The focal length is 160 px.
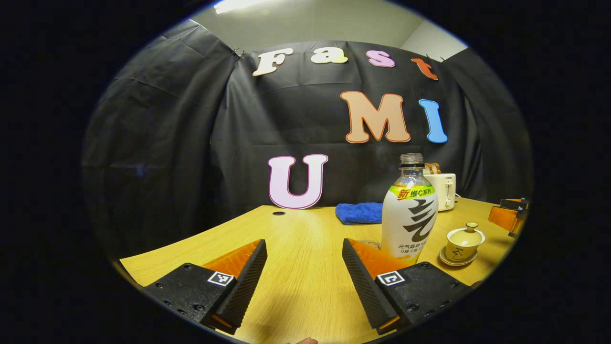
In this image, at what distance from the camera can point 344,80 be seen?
67.1cm

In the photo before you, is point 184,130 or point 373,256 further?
point 184,130

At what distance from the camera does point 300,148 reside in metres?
0.70

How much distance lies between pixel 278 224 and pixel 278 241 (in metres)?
0.12

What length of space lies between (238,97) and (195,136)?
33.8cm

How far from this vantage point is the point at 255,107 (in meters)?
0.70

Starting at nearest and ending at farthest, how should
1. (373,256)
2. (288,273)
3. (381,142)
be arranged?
(373,256), (288,273), (381,142)

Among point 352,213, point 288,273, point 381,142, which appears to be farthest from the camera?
point 381,142

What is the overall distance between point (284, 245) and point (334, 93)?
77.6 centimetres

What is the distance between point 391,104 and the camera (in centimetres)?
61.3

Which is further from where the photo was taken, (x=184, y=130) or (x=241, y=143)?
(x=241, y=143)

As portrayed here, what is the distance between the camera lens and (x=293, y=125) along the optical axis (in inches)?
27.70

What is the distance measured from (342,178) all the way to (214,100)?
0.81 m

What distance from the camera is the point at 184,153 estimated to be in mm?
516

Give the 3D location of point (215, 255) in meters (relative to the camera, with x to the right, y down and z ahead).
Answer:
(-0.175, 0.179, 0.221)

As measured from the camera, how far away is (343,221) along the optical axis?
17.45 inches

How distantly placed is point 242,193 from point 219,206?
0.488 ft

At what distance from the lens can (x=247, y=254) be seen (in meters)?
0.10

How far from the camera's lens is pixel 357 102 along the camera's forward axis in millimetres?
652

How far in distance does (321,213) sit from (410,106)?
76.7 centimetres

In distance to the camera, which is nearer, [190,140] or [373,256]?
[373,256]

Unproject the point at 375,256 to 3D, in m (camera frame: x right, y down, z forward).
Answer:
(0.057, 0.075, 0.097)

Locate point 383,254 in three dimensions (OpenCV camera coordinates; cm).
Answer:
(6.5, 7.5, 9.8)
